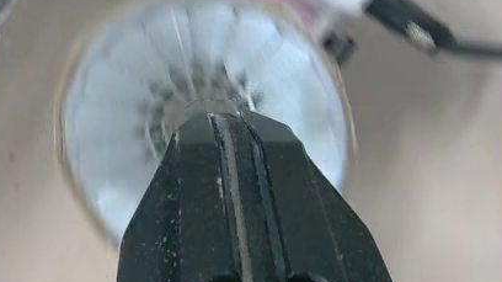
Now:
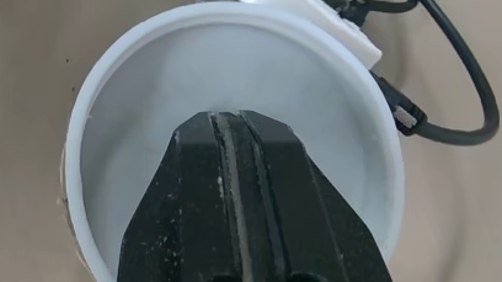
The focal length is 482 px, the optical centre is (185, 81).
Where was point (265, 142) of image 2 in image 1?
on the gripper
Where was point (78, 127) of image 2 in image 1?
moved
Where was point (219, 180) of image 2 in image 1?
on the gripper
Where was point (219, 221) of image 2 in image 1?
on the gripper
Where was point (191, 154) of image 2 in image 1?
on the gripper
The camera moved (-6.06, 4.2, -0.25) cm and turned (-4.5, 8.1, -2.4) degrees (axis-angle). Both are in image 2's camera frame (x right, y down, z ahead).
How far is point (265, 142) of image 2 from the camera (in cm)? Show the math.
Same point in image 1: it moves with the camera, so can't triangulate
Depth ≈ 7.3 cm
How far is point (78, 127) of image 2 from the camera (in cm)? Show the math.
Same point in image 1: it moved, so can't triangulate
Depth ≈ 8.9 cm
